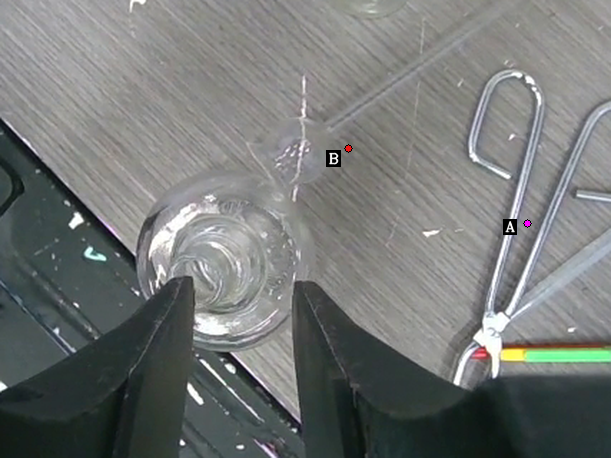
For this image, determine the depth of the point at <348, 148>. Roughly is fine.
~28 cm
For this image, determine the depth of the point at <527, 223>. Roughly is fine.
~27 cm
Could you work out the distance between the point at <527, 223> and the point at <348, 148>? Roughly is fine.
~9 cm
